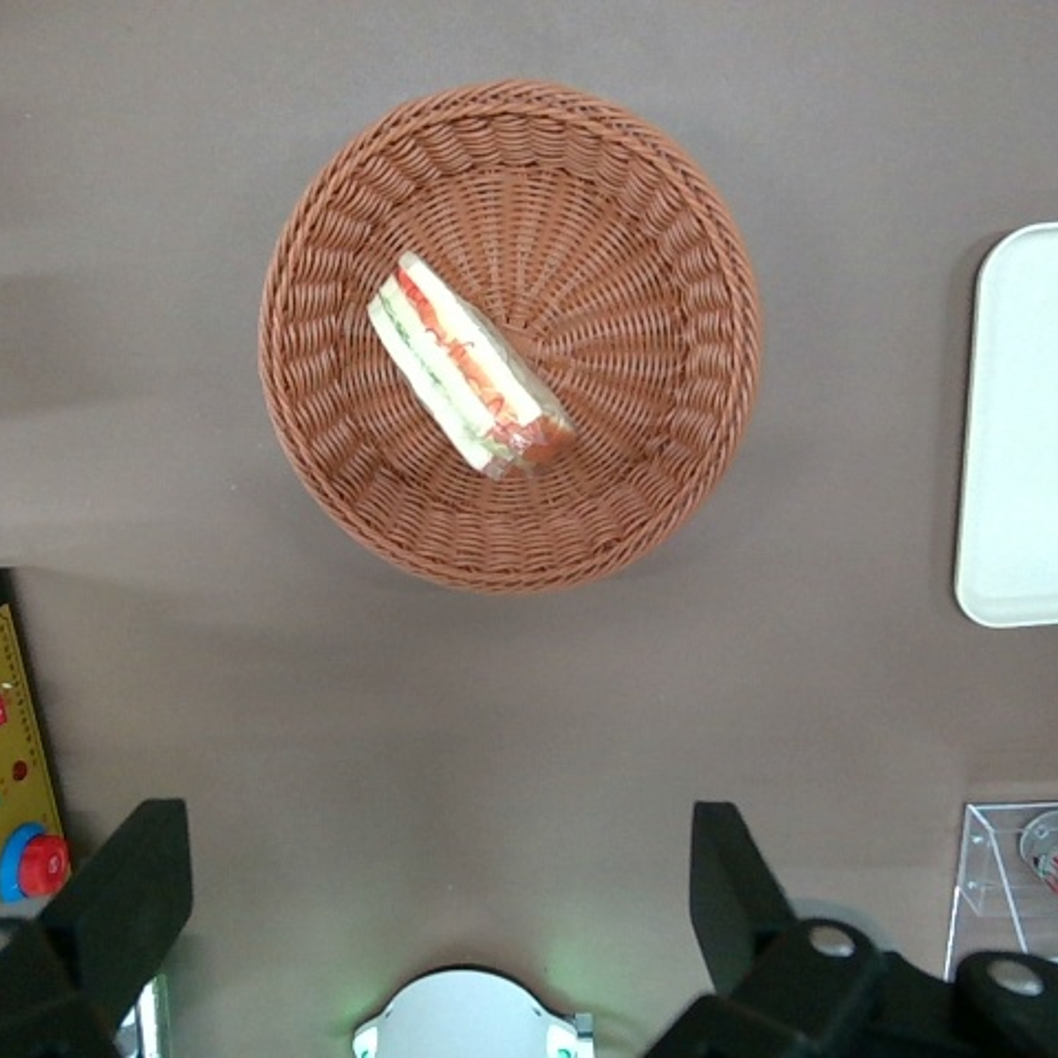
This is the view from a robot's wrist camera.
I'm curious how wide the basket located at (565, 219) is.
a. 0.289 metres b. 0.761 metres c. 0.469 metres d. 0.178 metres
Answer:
a. 0.289 metres
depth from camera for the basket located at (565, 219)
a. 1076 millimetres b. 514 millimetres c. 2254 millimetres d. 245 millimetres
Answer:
b. 514 millimetres
